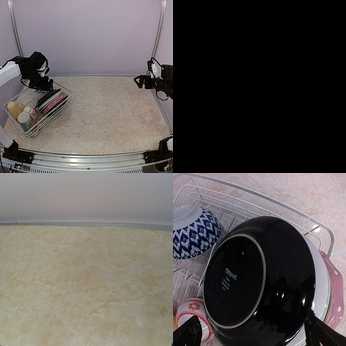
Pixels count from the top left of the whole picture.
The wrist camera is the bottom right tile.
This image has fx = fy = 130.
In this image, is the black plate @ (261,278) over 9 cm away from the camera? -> yes
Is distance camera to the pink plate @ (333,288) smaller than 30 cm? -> yes
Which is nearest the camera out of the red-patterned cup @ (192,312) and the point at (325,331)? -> the point at (325,331)
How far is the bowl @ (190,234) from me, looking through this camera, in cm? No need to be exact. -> 16 cm
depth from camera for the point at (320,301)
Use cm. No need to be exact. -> 12 cm
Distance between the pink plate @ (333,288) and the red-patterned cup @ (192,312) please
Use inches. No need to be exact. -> 10 in
